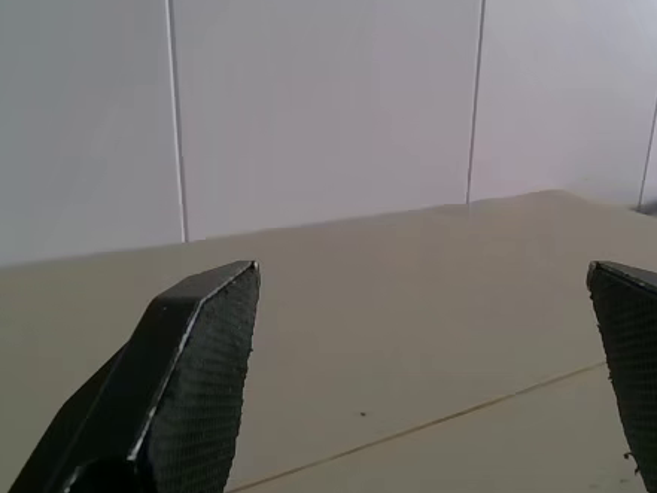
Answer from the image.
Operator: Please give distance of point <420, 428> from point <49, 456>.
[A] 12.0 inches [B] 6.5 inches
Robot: A
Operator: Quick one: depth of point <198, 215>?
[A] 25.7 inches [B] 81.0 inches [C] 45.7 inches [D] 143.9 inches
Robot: A
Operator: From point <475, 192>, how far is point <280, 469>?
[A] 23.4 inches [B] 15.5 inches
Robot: A
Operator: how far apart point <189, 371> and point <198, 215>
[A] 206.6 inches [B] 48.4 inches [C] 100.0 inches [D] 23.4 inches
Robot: D
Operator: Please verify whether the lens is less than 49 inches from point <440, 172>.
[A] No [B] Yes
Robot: B
